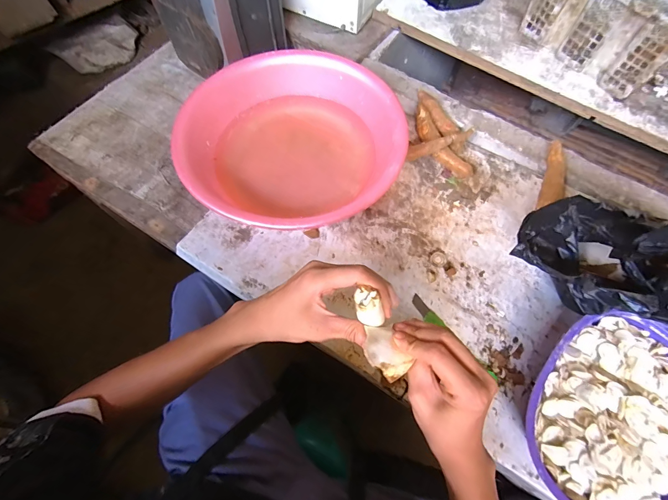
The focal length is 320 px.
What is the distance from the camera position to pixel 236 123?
69.5 cm

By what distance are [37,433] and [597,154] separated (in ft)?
6.288

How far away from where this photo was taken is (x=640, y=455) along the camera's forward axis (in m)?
0.418

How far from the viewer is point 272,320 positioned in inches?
11.97

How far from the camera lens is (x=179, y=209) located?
645 mm

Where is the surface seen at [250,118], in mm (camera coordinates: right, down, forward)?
(-182, -285, 692)

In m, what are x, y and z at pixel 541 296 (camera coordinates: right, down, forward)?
(0.375, 0.084, 0.578)

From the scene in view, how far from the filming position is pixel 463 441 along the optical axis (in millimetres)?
270

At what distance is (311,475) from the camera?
43.7 centimetres

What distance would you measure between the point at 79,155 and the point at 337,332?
2.559ft

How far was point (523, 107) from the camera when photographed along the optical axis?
4.769 ft

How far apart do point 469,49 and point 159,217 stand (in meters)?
0.813

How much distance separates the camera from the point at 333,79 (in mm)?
686

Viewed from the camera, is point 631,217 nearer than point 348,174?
Yes

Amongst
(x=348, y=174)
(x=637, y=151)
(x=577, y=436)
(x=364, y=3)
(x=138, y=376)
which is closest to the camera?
(x=138, y=376)

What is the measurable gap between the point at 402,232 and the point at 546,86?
51.1 cm

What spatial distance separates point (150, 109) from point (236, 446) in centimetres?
75.6

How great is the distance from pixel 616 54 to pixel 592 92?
0.076 meters

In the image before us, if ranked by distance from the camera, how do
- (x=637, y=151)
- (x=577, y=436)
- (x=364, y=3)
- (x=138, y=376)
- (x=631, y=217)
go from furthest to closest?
1. (x=637, y=151)
2. (x=364, y=3)
3. (x=631, y=217)
4. (x=577, y=436)
5. (x=138, y=376)

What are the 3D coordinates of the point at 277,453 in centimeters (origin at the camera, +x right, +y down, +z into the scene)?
(-8.1, 29.2, 45.7)

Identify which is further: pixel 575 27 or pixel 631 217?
pixel 575 27

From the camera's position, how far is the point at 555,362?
467 mm

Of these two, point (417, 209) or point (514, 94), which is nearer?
point (417, 209)
